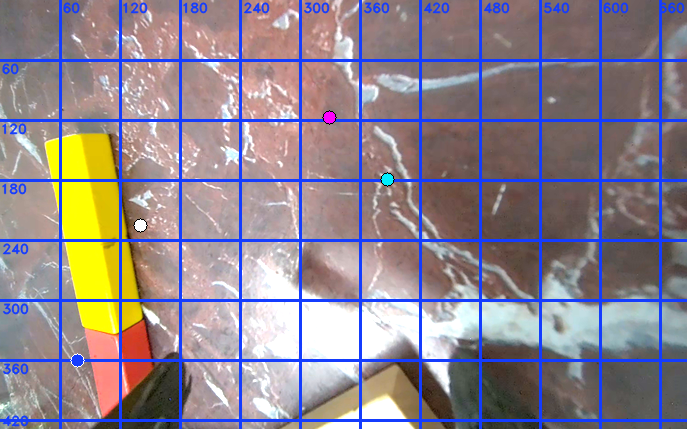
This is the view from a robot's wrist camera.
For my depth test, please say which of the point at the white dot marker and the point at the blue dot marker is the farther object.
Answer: point at the blue dot marker
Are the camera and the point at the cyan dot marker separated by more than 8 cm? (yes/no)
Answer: Yes
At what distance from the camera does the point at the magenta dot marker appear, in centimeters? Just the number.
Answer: 10.1
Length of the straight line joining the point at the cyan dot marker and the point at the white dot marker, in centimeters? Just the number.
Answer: 12.4
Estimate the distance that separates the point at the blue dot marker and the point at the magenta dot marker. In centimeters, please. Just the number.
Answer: 22.5
